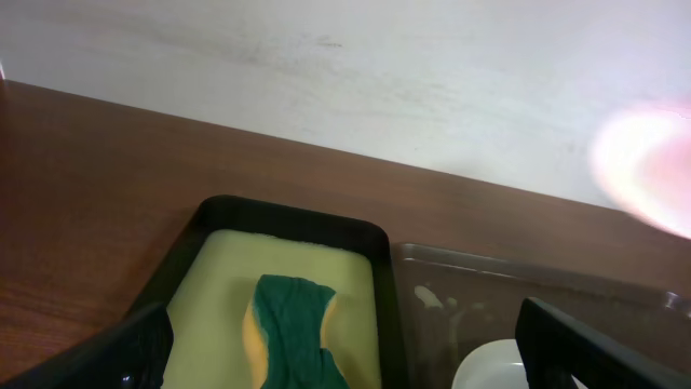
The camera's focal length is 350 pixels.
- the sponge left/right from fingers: left 4.1 centimetres
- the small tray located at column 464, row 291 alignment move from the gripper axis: right 12.8 centimetres and down 18.7 centimetres
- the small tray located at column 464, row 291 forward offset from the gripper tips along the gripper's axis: 22.3 centimetres
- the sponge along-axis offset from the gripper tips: 13.2 centimetres
